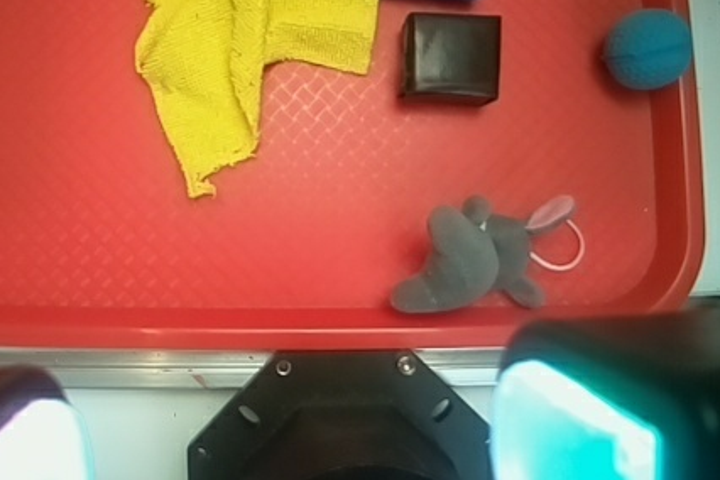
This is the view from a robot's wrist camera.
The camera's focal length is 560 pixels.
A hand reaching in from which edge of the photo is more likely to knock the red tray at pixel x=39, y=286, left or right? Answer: Left.
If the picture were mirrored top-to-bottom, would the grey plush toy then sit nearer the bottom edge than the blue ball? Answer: No.
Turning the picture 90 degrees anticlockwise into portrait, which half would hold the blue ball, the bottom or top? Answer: Top.
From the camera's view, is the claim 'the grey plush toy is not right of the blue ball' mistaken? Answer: No.
